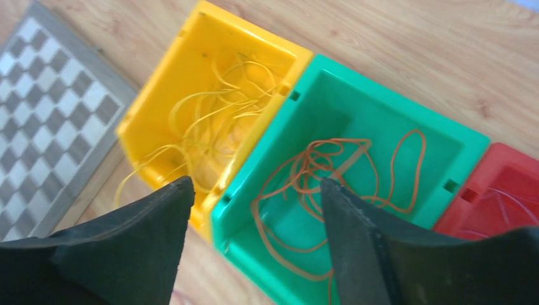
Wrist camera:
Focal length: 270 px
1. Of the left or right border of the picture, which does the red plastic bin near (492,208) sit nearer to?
Right
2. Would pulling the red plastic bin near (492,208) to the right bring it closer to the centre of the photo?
No
